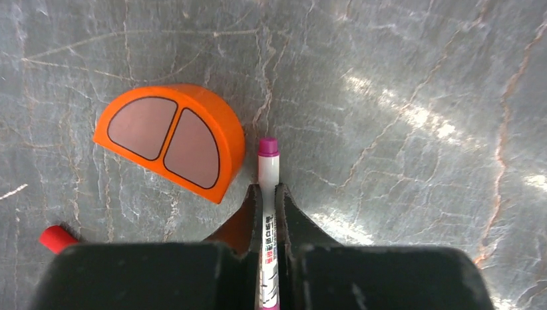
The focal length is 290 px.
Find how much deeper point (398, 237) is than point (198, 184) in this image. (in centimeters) 3.1 centimetres
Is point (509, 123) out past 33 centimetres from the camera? no
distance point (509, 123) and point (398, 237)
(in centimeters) 7.7 centimetres
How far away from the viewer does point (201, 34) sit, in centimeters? 13.9 centimetres
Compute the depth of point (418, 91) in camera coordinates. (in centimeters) 13.5 centimetres
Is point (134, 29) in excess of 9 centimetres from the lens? yes
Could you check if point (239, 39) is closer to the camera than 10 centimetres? no
